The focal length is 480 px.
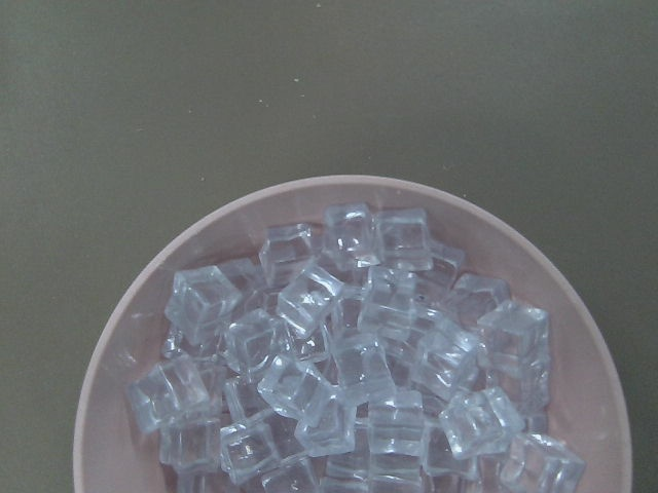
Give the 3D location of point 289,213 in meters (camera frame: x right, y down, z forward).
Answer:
(-0.017, -0.015, 0.201)

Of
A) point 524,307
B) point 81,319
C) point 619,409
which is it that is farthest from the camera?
point 81,319

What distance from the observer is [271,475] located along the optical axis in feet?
0.72

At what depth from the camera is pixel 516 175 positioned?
0.28 metres

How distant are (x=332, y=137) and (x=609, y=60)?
174 millimetres

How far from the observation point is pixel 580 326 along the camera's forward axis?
0.585ft

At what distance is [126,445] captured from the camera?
19.4 cm

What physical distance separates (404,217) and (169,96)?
0.18 meters

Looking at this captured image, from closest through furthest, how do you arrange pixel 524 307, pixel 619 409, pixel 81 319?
pixel 619 409 → pixel 524 307 → pixel 81 319

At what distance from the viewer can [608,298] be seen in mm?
272

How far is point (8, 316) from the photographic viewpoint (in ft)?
0.91

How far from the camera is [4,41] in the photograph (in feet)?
0.97

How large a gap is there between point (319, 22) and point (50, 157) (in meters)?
0.18

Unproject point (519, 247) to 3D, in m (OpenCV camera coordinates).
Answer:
(0.072, -0.001, 0.181)

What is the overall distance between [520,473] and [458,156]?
171mm

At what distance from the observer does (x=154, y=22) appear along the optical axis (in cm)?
29.6

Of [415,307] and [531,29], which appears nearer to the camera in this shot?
[415,307]

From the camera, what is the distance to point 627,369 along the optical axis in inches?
10.53

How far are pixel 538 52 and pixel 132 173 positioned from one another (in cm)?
25.6

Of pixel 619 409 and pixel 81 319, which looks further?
pixel 81 319

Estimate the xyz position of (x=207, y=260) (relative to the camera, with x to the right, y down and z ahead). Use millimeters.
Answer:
(-52, 5, 203)

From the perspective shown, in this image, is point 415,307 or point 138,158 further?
point 138,158
